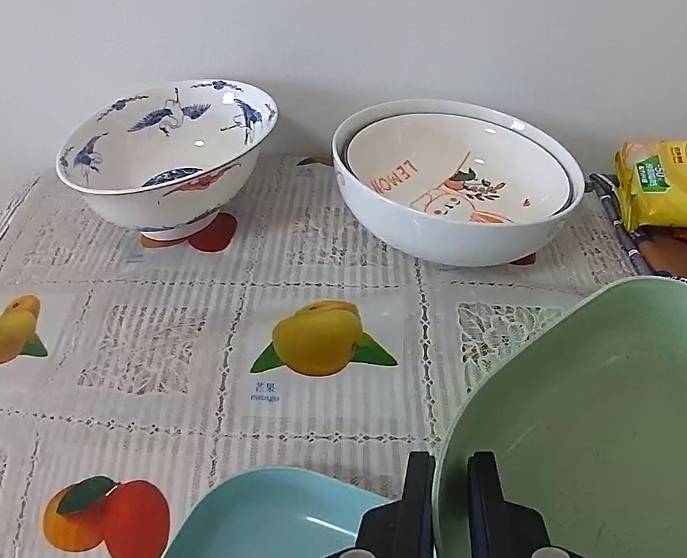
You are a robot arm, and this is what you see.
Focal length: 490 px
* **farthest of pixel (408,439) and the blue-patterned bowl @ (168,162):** the blue-patterned bowl @ (168,162)
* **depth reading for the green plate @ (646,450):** 13.2 centimetres
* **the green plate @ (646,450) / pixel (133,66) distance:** 50.0 centimetres
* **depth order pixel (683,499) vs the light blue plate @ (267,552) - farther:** the light blue plate @ (267,552)
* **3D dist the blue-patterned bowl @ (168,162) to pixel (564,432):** 39.8 centimetres
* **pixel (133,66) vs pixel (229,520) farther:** pixel (133,66)
